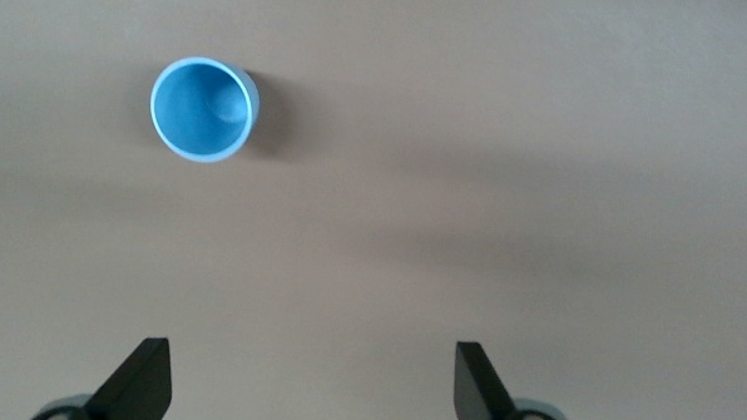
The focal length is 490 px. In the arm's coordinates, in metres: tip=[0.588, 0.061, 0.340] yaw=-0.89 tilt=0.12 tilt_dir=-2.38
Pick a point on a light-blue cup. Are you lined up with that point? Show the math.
Light-blue cup: at (204, 98)
Where the gripper would land: (331, 158)
Gap right in the picture ≈ -0.118 m
Gap up in the picture ≈ 0.062 m
Picture right, in the arm's axes = (cos(yaw), sin(yaw)) = (cos(-0.89), sin(-0.89)) = (0.629, -0.777)
Picture up, in the arm's axes = (-sin(yaw), cos(yaw)) = (0.777, 0.629)
Move = gap right × picture right + gap up × picture up = -0.118 × (0.629, -0.777) + 0.062 × (0.777, 0.629) = (-0.026, 0.131) m
New position = tip + move = (0.588, 0.061) + (-0.026, 0.131) = (0.562, 0.192) m
Distance to move = √((-0.026)² + 0.131²) = 0.134 m
Lined up (within 0.02 m)? 0.134 ≥ 0.02, so no
